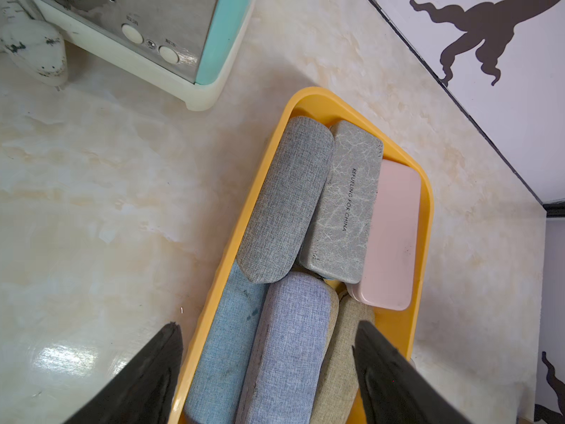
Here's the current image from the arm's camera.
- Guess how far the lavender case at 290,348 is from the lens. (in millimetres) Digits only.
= 201
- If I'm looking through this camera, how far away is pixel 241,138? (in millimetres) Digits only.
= 272
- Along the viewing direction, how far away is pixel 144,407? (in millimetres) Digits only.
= 71
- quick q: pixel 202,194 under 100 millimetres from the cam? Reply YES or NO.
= NO
